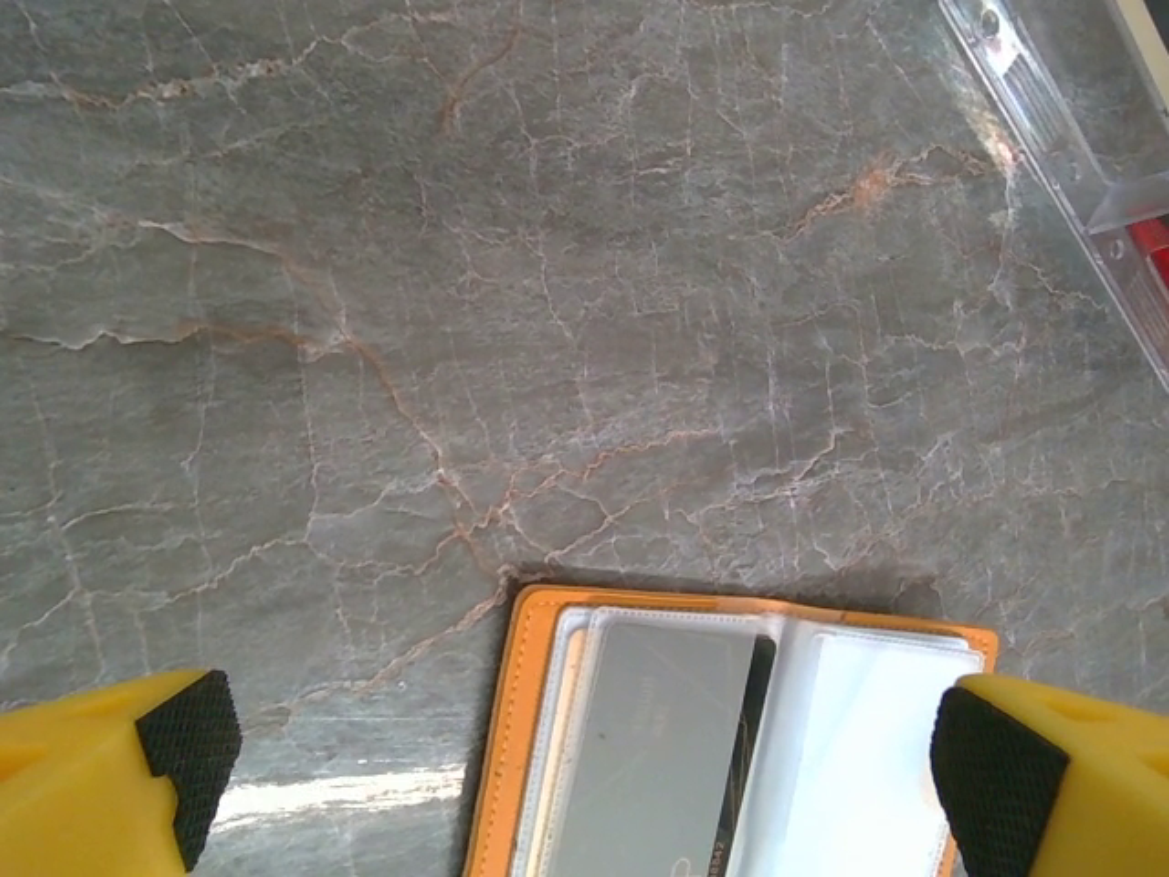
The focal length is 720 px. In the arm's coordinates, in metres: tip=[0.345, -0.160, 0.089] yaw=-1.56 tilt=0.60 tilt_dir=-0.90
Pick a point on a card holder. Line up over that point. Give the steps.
Card holder: at (680, 735)
Going straight down, the gripper lands at: (427, 568)
Error right in the picture ≈ 0.060 m
Error up in the picture ≈ -0.050 m
Picture right, in the arm's axes = (cos(yaw), sin(yaw)) = (cos(-1.56), sin(-1.56)) = (0.011, -1.000)
Picture up, in the arm's axes = (-sin(yaw), cos(yaw)) = (1.000, 0.011)
Move = error right × picture right + error up × picture up = 0.060 × (0.011, -1.000) + (-0.050) × (1.000, 0.011) = (-0.049, -0.061) m
Goal = tip + move = (0.345, -0.160) + (-0.049, -0.061) = (0.296, -0.221) m
Distance to move = √((-0.049)² + (-0.061)²) = 0.078 m
Lined up to begin with (within 0.02 m)? 0.078 ≥ 0.02, so no
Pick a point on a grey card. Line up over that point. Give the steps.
Grey card: at (640, 817)
Going straight down, the gripper lands at: (427, 568)
Error right in the picture ≈ 0.048 m
Error up in the picture ≈ -0.070 m
Picture right, in the arm's axes = (cos(yaw), sin(yaw)) = (cos(-1.56), sin(-1.56)) = (0.011, -1.000)
Picture up, in the arm's axes = (-sin(yaw), cos(yaw)) = (1.000, 0.011)
Move = error right × picture right + error up × picture up = 0.048 × (0.011, -1.000) + (-0.070) × (1.000, 0.011) = (-0.069, -0.049) m
Goal = tip + move = (0.345, -0.160) + (-0.069, -0.049) = (0.276, -0.209) m
Distance to move = √((-0.069)² + (-0.049)²) = 0.085 m
Lined up to begin with (within 0.02 m)? 0.085 ≥ 0.02, so no
